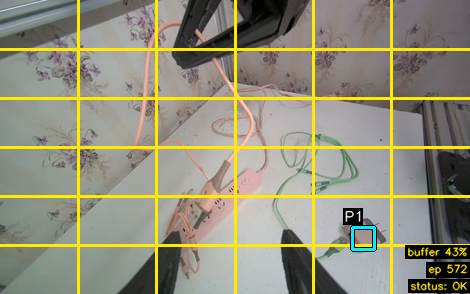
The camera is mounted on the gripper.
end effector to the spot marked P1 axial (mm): 129
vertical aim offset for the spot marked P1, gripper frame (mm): 184 down
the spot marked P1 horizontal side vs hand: right
